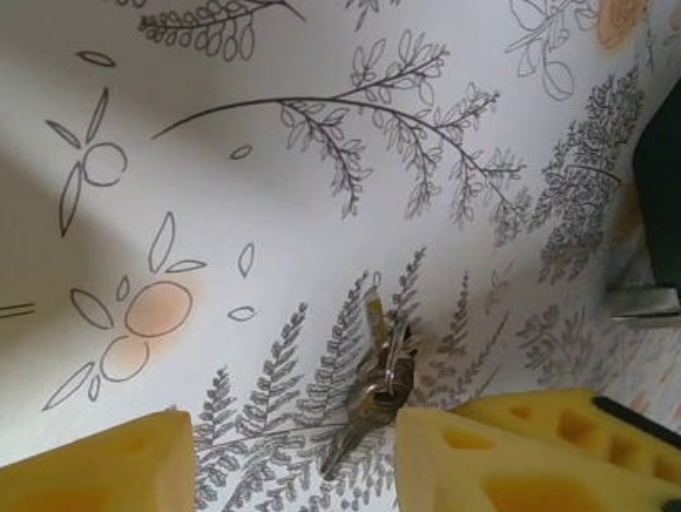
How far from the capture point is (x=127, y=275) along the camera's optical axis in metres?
0.099

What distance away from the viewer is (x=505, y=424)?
16.6 centimetres

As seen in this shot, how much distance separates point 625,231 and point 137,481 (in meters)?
0.239

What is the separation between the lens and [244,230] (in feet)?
0.369

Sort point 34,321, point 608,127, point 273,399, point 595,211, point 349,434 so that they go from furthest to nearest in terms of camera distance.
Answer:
point 595,211 → point 608,127 → point 349,434 → point 273,399 → point 34,321

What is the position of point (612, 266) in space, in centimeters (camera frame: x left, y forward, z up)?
(-11.0, 27.5, -0.4)

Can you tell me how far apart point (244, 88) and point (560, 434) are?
0.128 metres

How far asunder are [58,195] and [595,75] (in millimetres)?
150

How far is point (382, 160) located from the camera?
131 millimetres

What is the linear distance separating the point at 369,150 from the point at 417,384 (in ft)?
0.305

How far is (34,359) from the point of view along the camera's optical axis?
0.095m

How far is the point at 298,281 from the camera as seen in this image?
0.131 metres

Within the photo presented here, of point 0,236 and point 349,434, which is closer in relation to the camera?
point 0,236

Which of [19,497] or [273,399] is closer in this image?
[19,497]

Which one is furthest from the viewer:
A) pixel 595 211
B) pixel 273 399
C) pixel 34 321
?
pixel 595 211

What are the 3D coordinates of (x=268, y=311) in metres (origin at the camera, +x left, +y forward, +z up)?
(0.015, 0.129, -0.011)

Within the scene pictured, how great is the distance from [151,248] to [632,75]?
16.1 centimetres

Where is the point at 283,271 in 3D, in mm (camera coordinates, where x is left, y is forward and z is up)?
(11, 126, -3)

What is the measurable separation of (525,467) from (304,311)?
0.227 ft

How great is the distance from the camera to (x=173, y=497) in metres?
0.081

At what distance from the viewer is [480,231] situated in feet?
0.581

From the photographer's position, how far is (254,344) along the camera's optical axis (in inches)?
5.16
